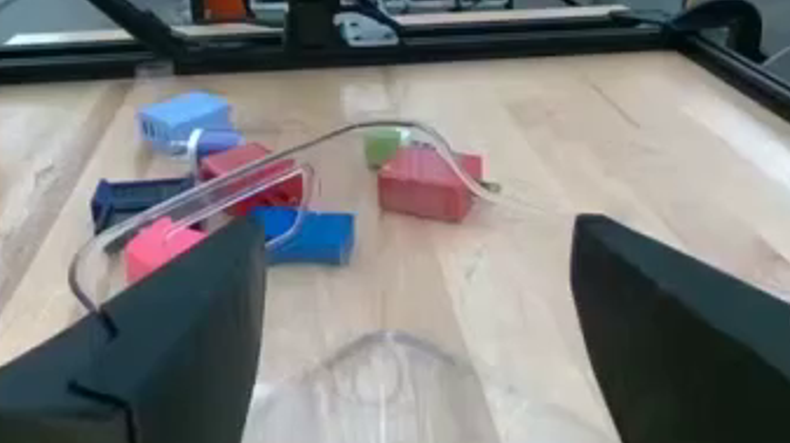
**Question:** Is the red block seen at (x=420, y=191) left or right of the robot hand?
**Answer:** right

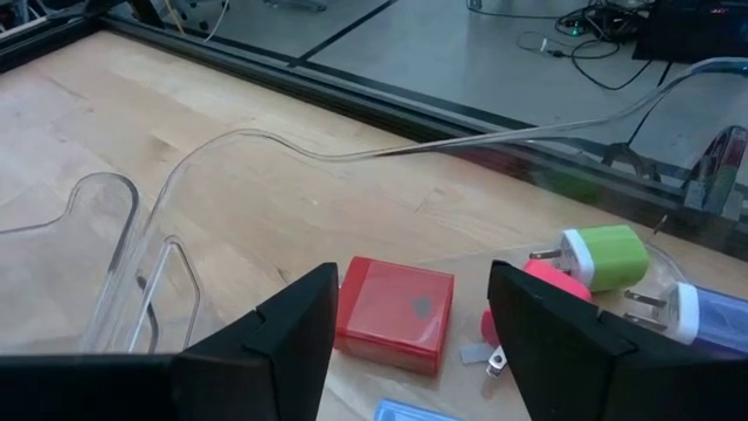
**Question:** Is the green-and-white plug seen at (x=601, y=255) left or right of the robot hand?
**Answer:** right

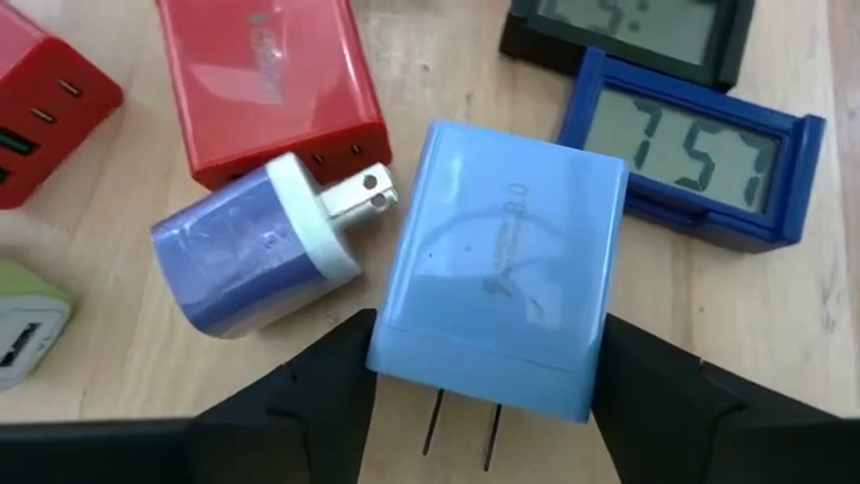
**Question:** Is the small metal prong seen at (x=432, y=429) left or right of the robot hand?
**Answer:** left

